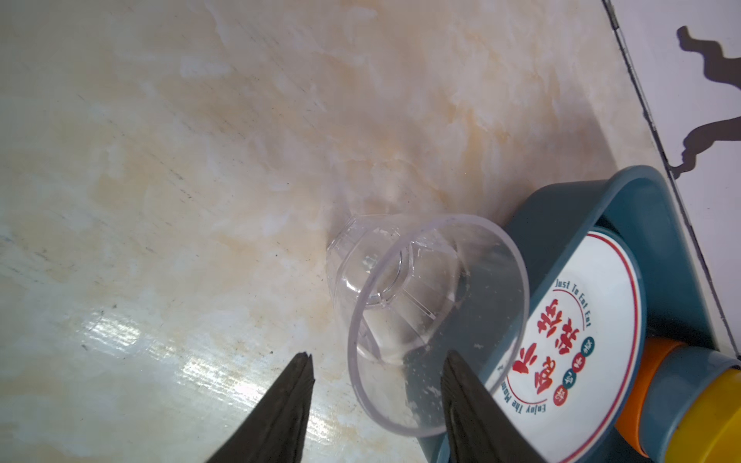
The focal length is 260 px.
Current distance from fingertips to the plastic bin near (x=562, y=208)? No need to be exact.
16 cm
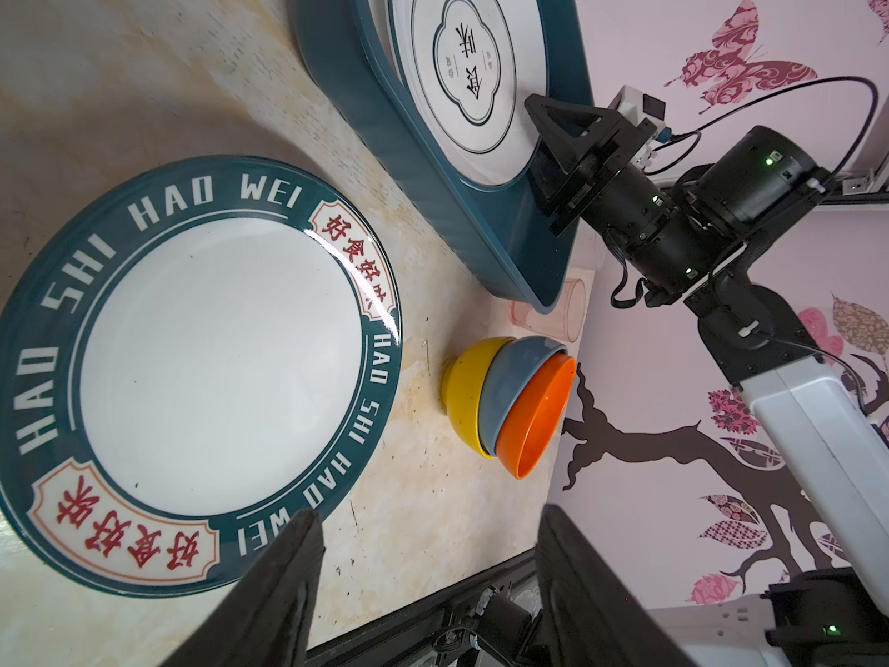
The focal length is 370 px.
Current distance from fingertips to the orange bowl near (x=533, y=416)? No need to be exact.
22 cm
